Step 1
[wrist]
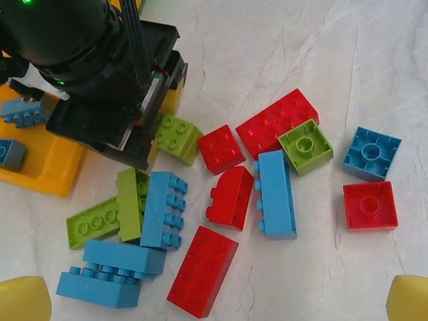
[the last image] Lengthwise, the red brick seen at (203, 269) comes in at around 6.3 cm.
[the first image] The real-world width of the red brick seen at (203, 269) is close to 3.6 cm.
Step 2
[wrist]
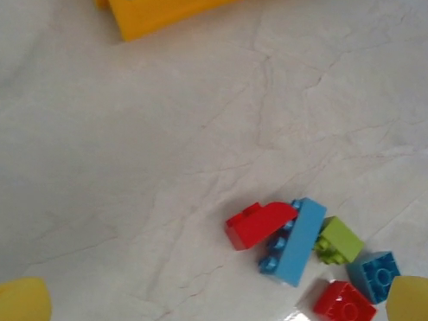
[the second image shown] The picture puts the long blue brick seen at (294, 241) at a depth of 24.5 cm.
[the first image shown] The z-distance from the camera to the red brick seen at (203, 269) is 26.4 cm.
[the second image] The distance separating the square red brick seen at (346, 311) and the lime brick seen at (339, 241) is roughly 5.1 cm.
